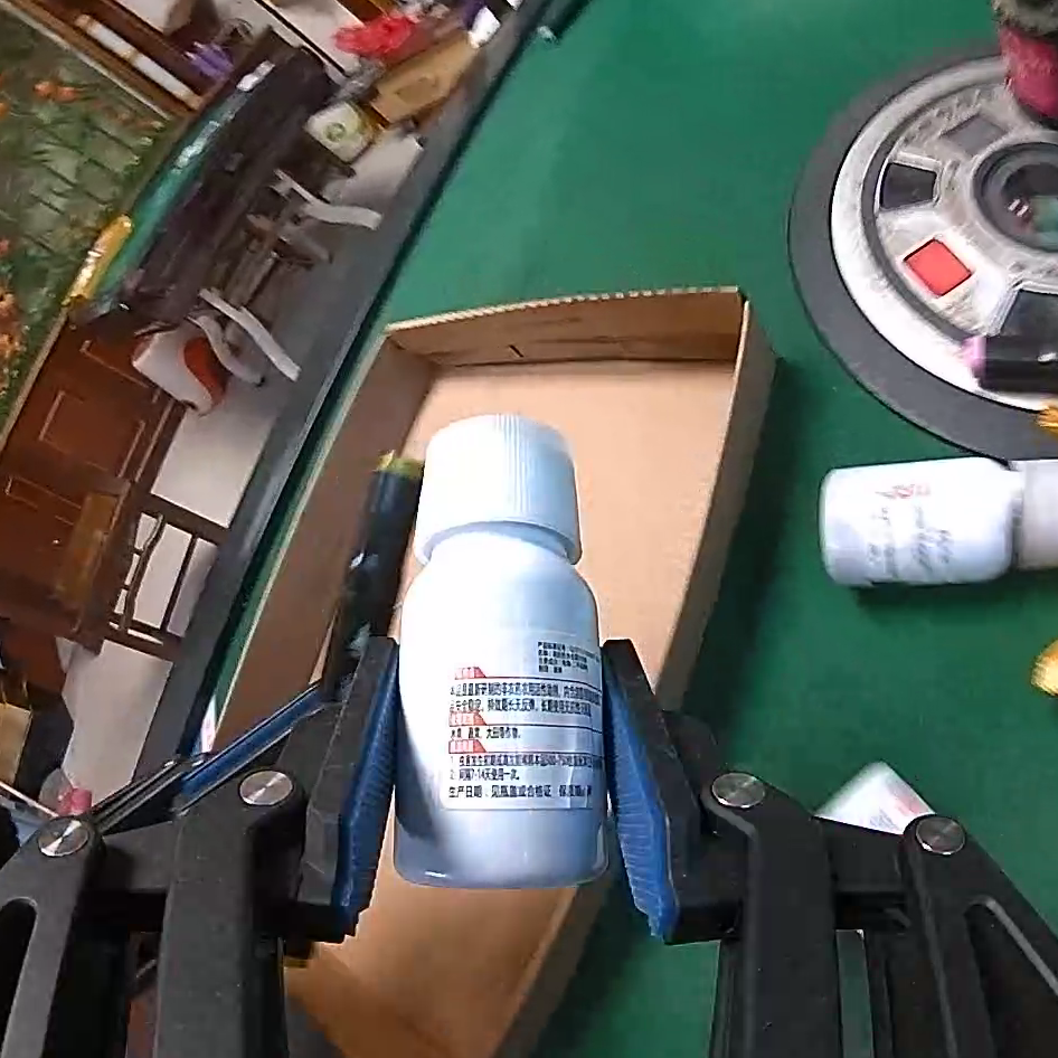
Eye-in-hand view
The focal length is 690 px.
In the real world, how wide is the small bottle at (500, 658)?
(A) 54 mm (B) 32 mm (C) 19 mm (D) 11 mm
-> (B) 32 mm
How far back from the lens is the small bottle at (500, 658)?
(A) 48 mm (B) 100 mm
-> (B) 100 mm
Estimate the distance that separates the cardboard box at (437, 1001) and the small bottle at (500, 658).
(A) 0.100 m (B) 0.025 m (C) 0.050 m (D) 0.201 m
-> (D) 0.201 m
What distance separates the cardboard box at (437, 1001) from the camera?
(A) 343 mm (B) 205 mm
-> (B) 205 mm
